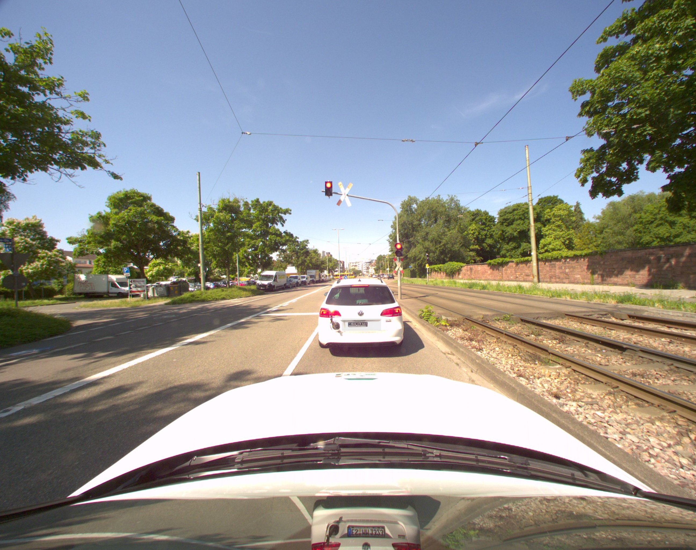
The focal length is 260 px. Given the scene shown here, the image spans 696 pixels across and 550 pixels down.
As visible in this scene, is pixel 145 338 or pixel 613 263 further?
pixel 613 263

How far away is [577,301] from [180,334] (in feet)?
45.3

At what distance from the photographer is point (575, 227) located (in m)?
69.0

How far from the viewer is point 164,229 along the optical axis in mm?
22978

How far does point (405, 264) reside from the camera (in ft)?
199

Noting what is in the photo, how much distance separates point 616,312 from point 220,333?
11430 mm

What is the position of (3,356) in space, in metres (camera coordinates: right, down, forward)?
(-8.32, 1.94, 6.20)

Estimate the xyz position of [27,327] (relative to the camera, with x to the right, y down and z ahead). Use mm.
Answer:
(-10483, 1723, 8399)

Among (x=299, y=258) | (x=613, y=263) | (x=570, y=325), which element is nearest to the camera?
(x=570, y=325)

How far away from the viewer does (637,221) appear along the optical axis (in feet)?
208

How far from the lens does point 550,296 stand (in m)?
11.5

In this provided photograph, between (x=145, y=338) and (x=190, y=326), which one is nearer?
(x=145, y=338)

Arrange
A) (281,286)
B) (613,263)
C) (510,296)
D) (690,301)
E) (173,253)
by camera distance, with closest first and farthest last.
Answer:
1. (690,301)
2. (510,296)
3. (613,263)
4. (173,253)
5. (281,286)

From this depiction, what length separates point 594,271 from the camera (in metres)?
16.0

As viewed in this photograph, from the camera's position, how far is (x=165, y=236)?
24513 mm

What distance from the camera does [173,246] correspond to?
26.4m

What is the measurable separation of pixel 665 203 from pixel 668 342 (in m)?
11.5

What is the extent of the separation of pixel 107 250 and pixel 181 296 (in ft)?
21.3

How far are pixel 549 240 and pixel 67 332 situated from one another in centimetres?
8589

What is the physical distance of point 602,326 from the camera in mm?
6610

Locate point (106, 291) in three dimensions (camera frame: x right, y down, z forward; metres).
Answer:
(-32.42, 2.30, 34.31)

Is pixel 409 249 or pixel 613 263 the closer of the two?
pixel 613 263

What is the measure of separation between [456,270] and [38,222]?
52446mm
